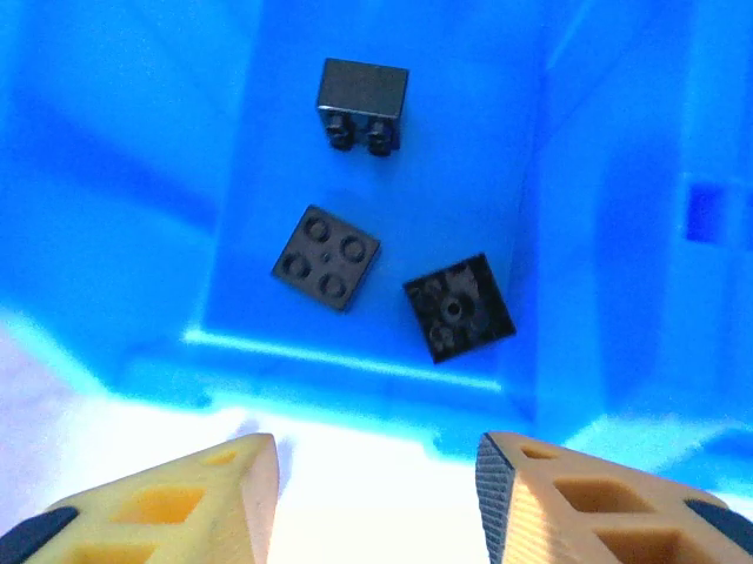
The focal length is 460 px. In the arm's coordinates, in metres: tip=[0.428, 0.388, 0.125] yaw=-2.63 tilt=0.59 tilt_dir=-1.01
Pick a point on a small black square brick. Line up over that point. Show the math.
Small black square brick: at (455, 300)
Spot straight below the gripper: (382, 419)
Gap right in the image ~ 0.027 m
Gap up in the image ~ 0.039 m
Image right, in the arm's axes = (cos(yaw), sin(yaw)) = (cos(-2.63), sin(-2.63)) = (-0.872, -0.490)
Image up, in the arm's axes = (-sin(yaw), cos(yaw)) = (0.490, -0.872)
Move = gap right * image right + gap up * image up = 0.027 * (-0.872, -0.490) + 0.039 * (0.490, -0.872) = (-0.004, -0.047) m
Target = tip + move = (0.428, 0.388) + (-0.004, -0.047) = (0.424, 0.341) m
Distance to move = sqrt((-0.004)**2 + (-0.047)**2) = 0.047 m
Lined up before moving (within 0.02 m)? 0.047 >= 0.02, so no
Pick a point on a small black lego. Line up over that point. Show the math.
Small black lego: at (361, 94)
Spot straight below the gripper: (382, 419)
Gap right in the image ~ -0.006 m
Gap up in the image ~ 0.112 m
Image right, in the arm's axes = (cos(yaw), sin(yaw)) = (cos(-2.63), sin(-2.63)) = (-0.872, -0.490)
Image up, in the arm's axes = (-sin(yaw), cos(yaw)) = (0.490, -0.872)
Move = gap right * image right + gap up * image up = -0.006 * (-0.872, -0.490) + 0.112 * (0.490, -0.872) = (0.060, -0.095) m
Target = tip + move = (0.428, 0.388) + (0.060, -0.095) = (0.488, 0.293) m
Distance to move = sqrt(0.060**2 + (-0.095)**2) = 0.112 m
Lined up before moving (within 0.02 m)? 0.112 >= 0.02, so no
